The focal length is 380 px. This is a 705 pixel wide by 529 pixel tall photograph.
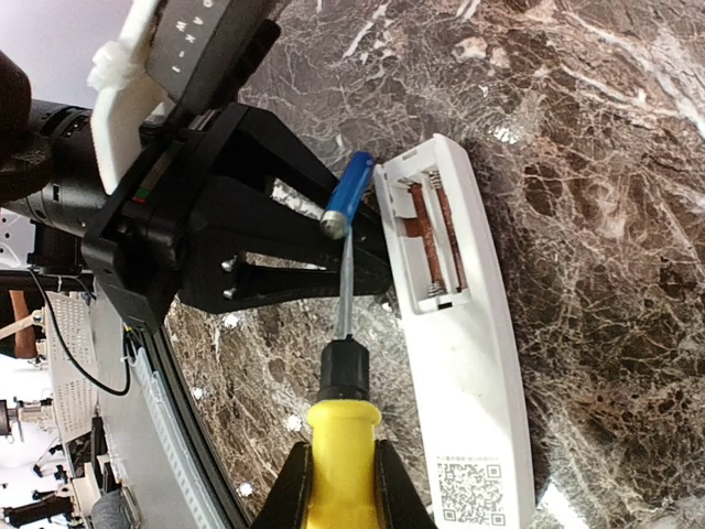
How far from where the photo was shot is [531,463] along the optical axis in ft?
0.368

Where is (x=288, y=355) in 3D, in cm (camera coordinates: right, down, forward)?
(-3.1, 5.2, 21.4)

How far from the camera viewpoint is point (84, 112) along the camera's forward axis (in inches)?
4.84

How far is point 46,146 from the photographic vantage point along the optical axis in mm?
110

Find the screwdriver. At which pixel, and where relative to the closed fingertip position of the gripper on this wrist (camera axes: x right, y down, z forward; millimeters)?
[339, 424], offset (-1, -15, -10)

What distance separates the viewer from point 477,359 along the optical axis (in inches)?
4.51

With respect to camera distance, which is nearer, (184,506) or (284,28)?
(284,28)

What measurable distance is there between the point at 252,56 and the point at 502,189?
98 mm

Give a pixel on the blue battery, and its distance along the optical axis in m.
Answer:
(350, 190), 0.135 m

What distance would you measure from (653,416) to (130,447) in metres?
0.633

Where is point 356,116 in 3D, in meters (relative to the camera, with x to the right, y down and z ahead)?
(0.007, -0.076, 0.183)

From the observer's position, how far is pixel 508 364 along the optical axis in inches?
4.44

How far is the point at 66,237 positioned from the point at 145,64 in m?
0.420

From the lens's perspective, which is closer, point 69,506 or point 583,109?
point 583,109

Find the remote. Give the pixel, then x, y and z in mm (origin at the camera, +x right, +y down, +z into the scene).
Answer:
[463, 364], at (40, 33, 118)

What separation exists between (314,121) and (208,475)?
305mm

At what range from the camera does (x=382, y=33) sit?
171mm

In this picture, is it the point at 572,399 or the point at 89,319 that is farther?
the point at 89,319

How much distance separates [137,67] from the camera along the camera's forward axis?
0.251 feet

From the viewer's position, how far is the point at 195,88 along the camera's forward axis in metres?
0.081
